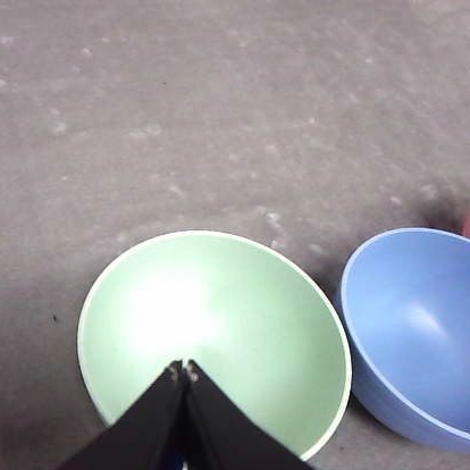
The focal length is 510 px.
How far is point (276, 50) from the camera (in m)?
0.613
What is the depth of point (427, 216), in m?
0.481
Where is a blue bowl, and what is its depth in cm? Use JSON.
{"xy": [438, 311], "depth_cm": 39.1}
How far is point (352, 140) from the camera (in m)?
0.531
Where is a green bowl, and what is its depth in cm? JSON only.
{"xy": [209, 298], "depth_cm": 35.2}
